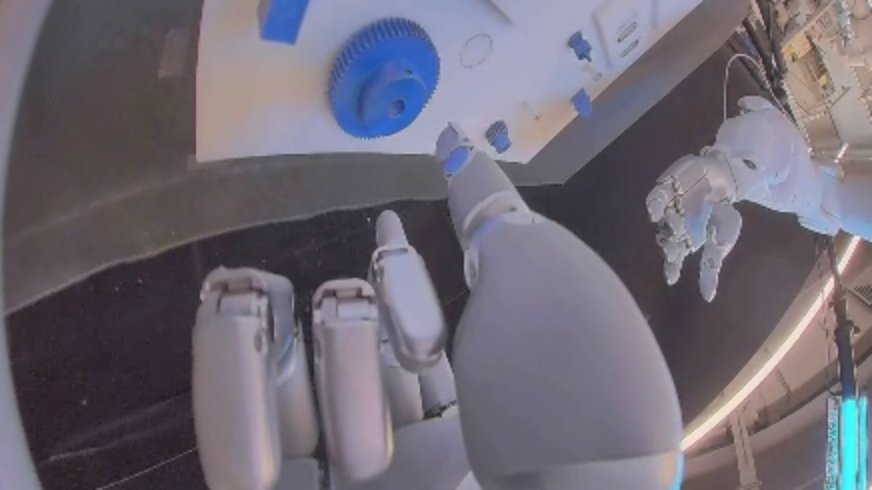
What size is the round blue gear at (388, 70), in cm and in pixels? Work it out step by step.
Physical span ≈ 5.9 cm
Edge pixels: (348, 130), (418, 26)
Apparent span = √((418 − 348)² + (130 − 26)²) = 125 px
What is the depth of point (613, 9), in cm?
16.6
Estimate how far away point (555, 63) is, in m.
0.21
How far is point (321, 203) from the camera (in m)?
0.20
